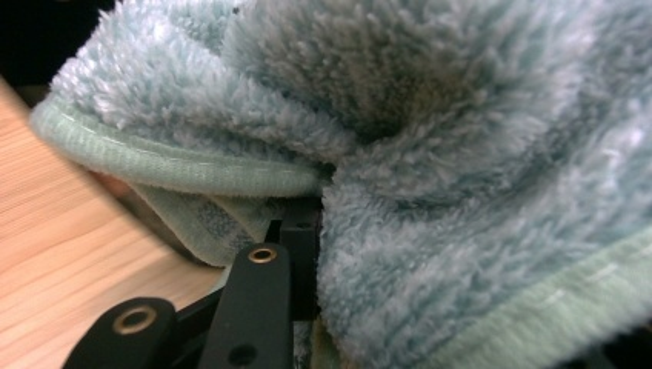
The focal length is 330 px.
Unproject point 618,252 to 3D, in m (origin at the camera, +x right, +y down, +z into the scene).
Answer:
(0.041, 0.009, 0.045)

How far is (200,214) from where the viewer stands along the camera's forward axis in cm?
10.2

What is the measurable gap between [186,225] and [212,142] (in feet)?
0.111

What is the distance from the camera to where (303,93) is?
0.077 metres

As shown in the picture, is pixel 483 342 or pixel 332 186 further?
pixel 332 186

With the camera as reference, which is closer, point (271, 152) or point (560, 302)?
point (560, 302)

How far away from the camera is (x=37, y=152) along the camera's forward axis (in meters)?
0.188

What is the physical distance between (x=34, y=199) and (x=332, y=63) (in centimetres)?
18.2

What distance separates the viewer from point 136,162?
77 mm

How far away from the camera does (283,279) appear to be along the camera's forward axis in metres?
0.068

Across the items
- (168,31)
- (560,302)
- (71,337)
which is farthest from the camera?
(71,337)

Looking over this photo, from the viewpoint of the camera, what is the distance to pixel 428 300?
58mm

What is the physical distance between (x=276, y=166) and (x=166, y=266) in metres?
0.096

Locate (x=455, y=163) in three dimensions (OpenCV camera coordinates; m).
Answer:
(0.024, -0.004, 0.061)

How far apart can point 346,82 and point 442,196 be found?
31 mm

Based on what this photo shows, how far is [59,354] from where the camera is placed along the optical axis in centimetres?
12.4

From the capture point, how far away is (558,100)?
0.051 m

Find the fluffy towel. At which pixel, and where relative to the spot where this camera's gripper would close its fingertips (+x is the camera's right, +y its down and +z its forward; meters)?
(431, 154), offset (0.010, -0.012, -0.048)
